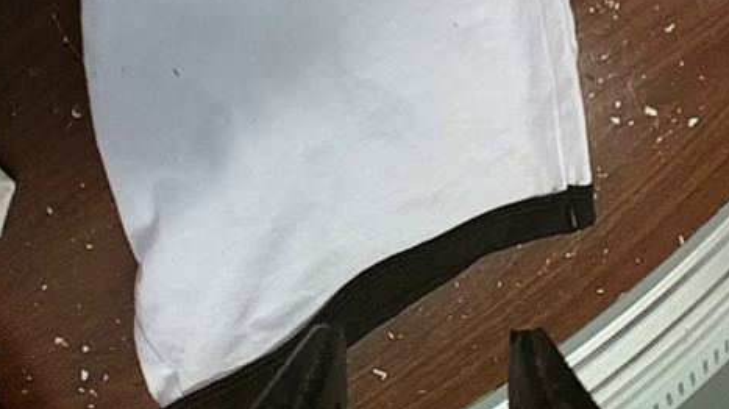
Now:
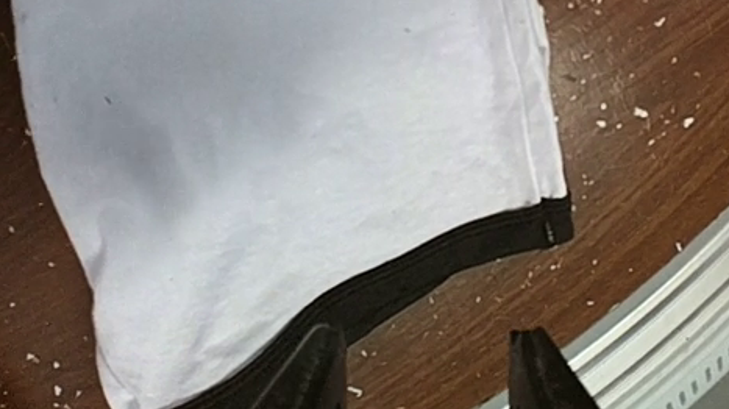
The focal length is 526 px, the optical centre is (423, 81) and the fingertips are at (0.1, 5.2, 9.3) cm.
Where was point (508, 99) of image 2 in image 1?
[541, 92]
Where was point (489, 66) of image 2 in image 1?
[526, 61]
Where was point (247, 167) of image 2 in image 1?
[303, 146]
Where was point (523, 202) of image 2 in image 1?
[551, 188]
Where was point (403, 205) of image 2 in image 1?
[442, 188]
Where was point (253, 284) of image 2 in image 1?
[301, 259]
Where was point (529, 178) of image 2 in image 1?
[557, 166]
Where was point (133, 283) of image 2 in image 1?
[183, 254]
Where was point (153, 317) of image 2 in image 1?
[201, 290]
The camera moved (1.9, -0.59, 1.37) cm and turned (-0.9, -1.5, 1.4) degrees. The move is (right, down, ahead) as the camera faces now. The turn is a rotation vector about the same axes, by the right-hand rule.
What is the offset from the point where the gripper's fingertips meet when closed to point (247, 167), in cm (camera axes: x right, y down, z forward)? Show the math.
In image 1: (303, 146)
Lens distortion: too large to triangulate
Depth ≈ 16.2 cm
Right of the camera ≈ -5.7 cm
Down from the camera ≈ 2.8 cm
Offset = (right, down, depth) − fingertips = (-5.7, 2.8, 16.2) − (0.1, 5.2, 9.3) = (-5.8, -2.4, 6.9) cm
Is that point where the fingertips would close? no
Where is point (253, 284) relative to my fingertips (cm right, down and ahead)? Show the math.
In image 1: (301, 259)
Lens distortion: too large to triangulate
Depth ≈ 16.4 cm
Right of the camera ≈ -5.8 cm
Down from the camera ≈ 7.0 cm
Offset = (right, down, depth) − fingertips = (-5.8, 7.0, 16.4) − (0.1, 5.2, 9.3) = (-5.9, 1.8, 7.1) cm
Is that point where the fingertips would close? no
